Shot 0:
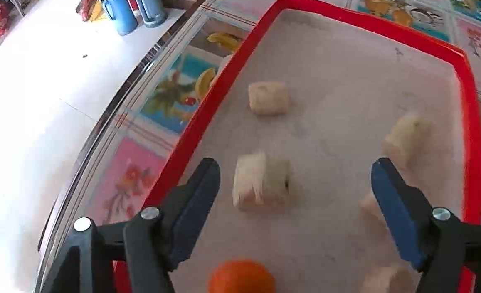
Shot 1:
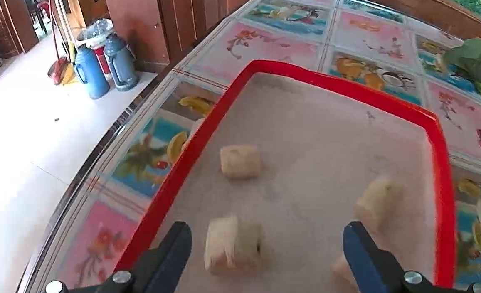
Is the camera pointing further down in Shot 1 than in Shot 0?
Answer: No.
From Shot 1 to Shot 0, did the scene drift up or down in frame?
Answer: Up.
